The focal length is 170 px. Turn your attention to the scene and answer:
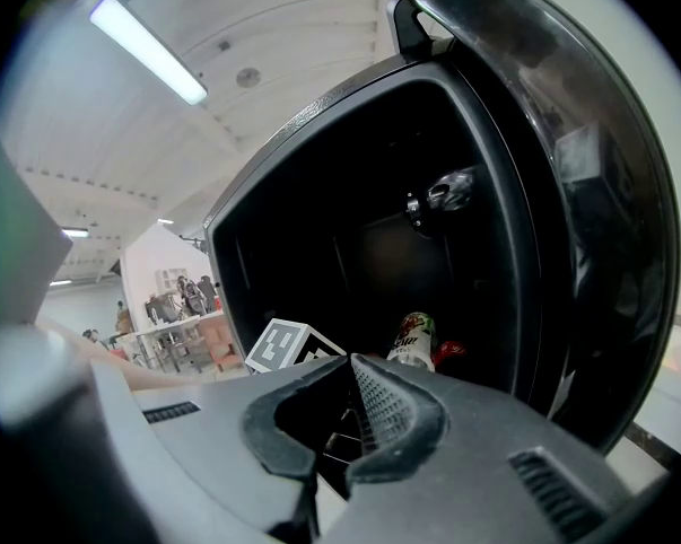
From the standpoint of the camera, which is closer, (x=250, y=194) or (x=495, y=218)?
(x=495, y=218)

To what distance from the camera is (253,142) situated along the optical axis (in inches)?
83.43

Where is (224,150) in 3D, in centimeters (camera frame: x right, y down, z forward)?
(-188.7, -194.9, 211.5)

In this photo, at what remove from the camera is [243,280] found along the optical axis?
32.0 centimetres

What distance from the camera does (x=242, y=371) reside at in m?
2.081

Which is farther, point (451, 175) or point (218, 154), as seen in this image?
point (218, 154)

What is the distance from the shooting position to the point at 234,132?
189.2 cm

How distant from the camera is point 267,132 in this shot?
2.090 metres

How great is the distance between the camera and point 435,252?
0.377 meters

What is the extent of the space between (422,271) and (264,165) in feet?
1.309

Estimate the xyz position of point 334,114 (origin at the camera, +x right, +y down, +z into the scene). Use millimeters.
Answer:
(-6, -140, 120)

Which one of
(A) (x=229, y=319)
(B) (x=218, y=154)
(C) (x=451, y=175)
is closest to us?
(C) (x=451, y=175)

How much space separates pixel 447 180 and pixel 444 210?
27 millimetres

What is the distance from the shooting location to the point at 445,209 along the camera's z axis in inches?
5.24

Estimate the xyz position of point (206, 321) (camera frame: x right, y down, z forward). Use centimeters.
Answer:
(-202.2, 73.1, 214.8)

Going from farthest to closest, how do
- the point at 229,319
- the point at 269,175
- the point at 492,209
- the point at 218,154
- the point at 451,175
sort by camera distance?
the point at 218,154 > the point at 229,319 > the point at 269,175 > the point at 451,175 > the point at 492,209

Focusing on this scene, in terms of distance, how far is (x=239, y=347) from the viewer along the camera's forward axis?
28.5 centimetres

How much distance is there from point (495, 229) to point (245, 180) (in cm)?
27.2

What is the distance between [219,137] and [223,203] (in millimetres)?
2616

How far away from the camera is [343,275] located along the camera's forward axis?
55.9 centimetres

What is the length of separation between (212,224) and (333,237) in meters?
0.353

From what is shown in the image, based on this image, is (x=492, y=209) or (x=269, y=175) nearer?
(x=492, y=209)

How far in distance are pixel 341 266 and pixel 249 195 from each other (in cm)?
38.8
